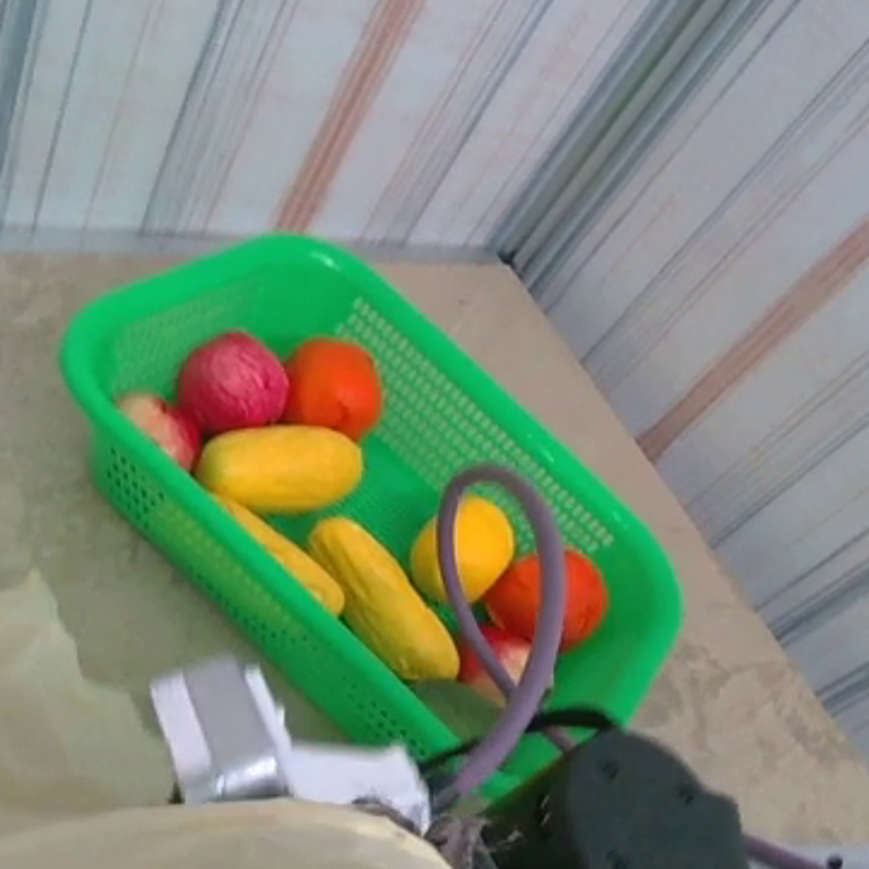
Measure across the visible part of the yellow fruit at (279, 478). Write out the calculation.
Actual size ~ 5.2 cm
Endpoints: (279, 427), (279, 511)
Apparent size = 511 - 427 = 84 px
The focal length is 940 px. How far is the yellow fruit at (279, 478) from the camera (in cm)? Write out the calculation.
Depth = focal length * actual size / apparent size = 940 * 5.2 / 84 = 58.2 cm
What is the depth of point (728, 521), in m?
0.904
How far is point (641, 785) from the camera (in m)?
0.258
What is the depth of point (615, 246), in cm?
94.3
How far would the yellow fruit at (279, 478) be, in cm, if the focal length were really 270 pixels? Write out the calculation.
Depth = focal length * actual size / apparent size = 270 * 5.2 / 84 = 16.7 cm
